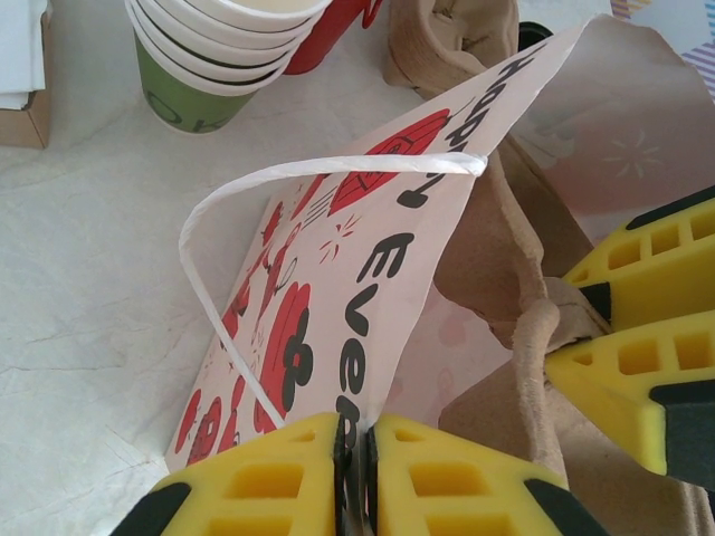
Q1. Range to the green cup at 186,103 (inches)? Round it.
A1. About 10 inches

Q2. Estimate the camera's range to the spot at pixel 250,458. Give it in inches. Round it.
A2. About 3 inches

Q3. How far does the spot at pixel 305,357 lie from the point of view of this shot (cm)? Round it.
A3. About 13 centimetres

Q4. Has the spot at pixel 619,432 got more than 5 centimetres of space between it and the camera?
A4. Yes

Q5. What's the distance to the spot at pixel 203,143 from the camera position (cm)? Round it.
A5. About 33 centimetres

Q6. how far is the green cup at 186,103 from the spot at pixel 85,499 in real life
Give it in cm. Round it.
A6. About 26 centimetres

